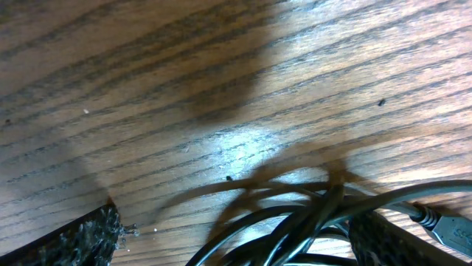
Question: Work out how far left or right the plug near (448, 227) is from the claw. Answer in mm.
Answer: 97 millimeters to the right.

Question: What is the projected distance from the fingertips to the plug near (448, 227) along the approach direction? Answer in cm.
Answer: Roughly 0.7 centimeters.

